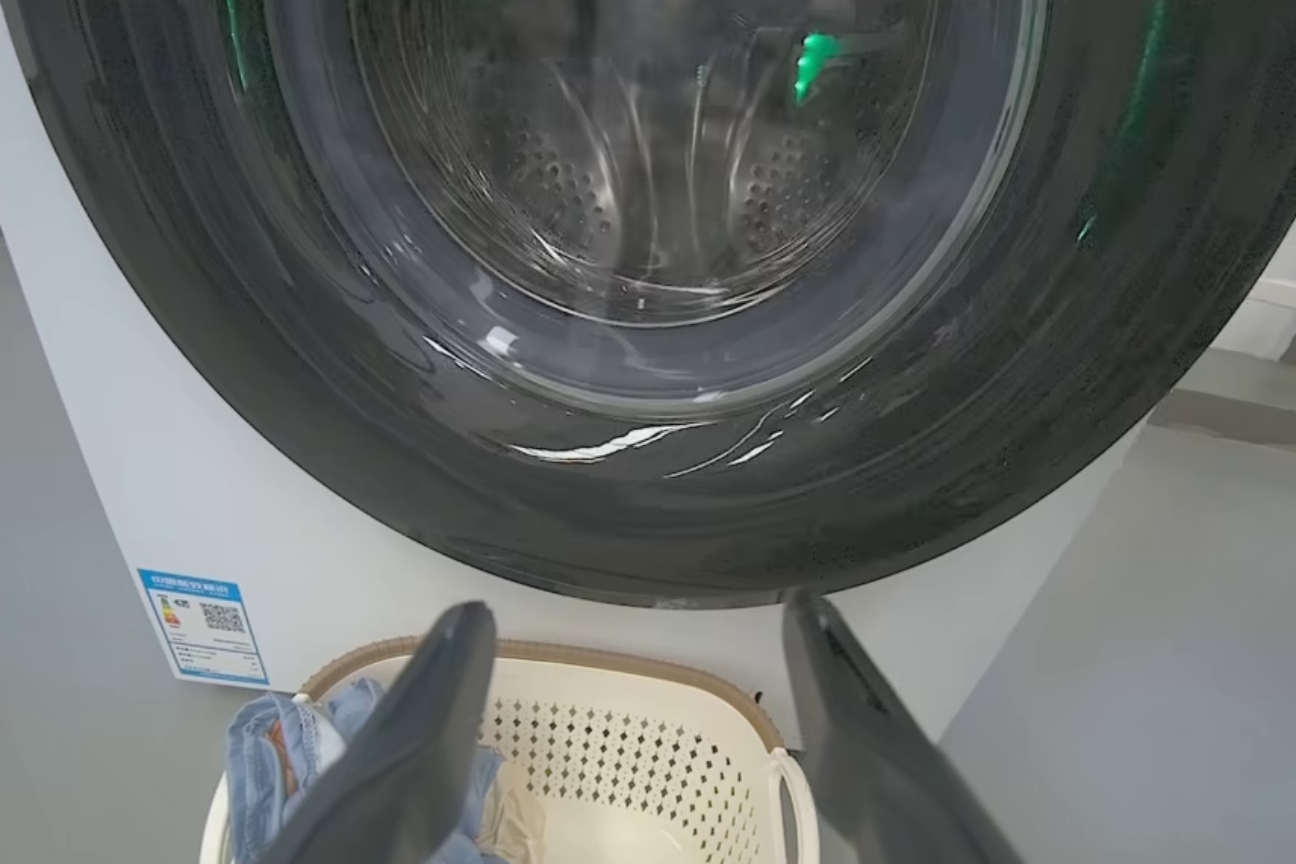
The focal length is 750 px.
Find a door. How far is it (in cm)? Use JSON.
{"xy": [299, 415], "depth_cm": 35.9}
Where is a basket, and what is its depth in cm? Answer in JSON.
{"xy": [662, 717], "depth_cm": 47.7}
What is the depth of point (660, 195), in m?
0.366
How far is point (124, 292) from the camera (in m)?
0.347
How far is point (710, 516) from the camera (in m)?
0.376
